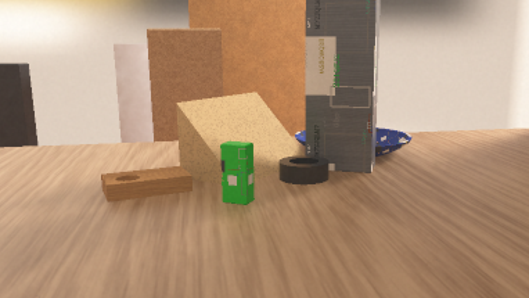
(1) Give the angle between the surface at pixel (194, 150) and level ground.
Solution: 90 degrees
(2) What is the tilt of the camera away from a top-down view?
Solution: 78 degrees
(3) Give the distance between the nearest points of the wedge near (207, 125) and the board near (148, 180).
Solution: 0.9 centimeters
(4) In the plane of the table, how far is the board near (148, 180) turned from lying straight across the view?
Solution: 23 degrees
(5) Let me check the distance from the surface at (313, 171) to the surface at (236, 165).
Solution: 10.1 centimeters
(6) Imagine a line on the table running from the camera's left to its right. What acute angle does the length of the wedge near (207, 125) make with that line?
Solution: 55 degrees
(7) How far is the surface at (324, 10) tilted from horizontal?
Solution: 90 degrees
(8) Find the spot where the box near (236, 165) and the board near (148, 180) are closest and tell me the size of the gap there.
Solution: 4.7 centimeters
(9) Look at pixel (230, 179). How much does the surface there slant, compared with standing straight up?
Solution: 0 degrees
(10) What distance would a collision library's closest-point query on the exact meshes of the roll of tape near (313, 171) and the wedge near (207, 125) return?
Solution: 1.1 centimeters
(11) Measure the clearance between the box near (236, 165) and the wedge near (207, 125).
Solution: 3.6 centimeters
